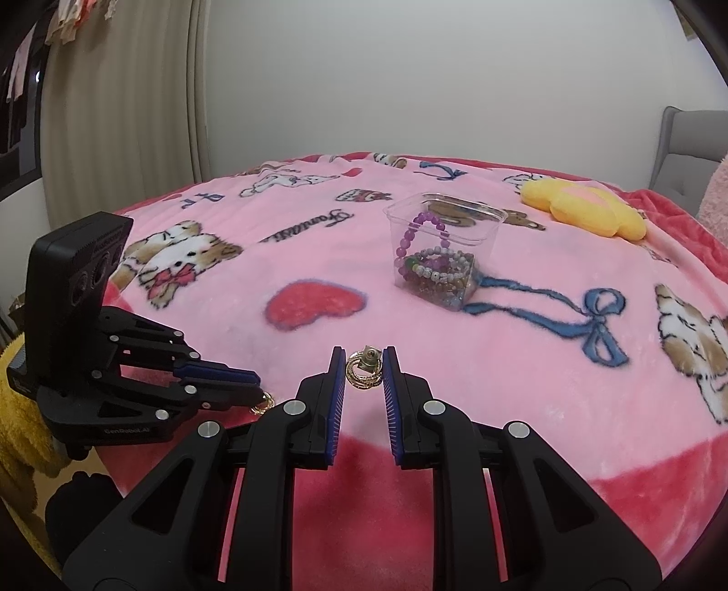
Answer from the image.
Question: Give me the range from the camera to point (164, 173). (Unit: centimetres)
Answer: 154.0

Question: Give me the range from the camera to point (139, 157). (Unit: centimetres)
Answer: 128.4

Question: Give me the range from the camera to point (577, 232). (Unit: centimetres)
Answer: 36.7

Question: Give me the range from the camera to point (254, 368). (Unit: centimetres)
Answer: 19.1

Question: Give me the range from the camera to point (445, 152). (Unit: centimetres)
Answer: 120.0

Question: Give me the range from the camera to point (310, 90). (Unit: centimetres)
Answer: 131.6

